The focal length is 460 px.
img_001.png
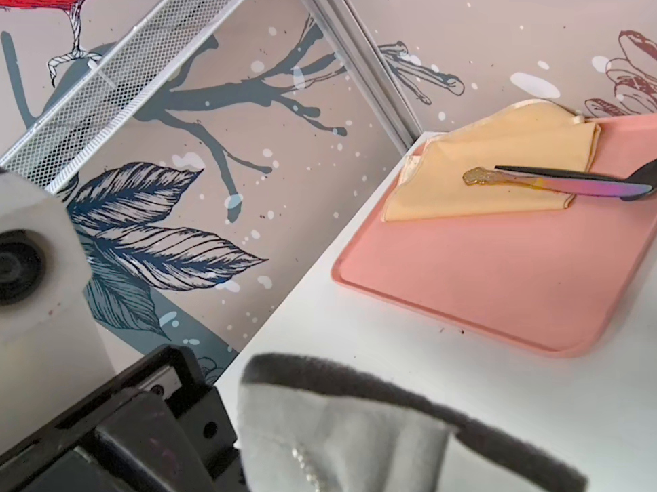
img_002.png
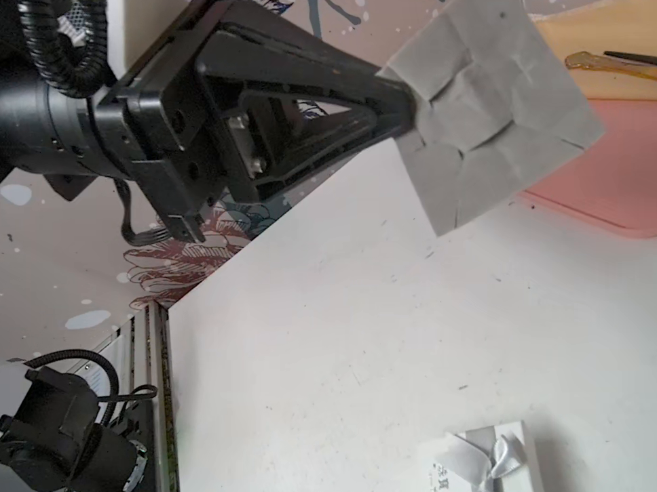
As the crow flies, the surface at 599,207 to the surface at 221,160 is 0.345 m.
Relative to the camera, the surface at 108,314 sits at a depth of 0.759 m.
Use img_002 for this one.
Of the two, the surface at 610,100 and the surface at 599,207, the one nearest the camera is the surface at 599,207.
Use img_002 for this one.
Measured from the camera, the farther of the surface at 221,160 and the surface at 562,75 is the surface at 221,160.
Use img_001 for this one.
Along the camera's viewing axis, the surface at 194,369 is 0.187 m out.
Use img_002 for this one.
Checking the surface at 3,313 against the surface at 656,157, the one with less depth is the surface at 656,157.
